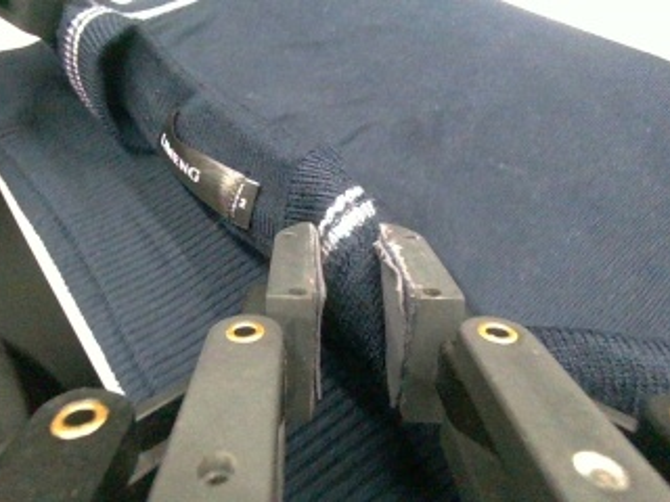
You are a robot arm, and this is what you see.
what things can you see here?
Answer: a navy knit garment, its sewn-in tag, and gripper jaws
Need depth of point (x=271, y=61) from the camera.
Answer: 265 millimetres
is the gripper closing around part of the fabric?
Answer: yes, a folded edge of the fabric is between its jaws.
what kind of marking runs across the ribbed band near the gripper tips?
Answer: it has a pair of thin white stripes.
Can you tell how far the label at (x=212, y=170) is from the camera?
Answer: 159 millimetres
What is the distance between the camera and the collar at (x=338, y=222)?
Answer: 116 millimetres
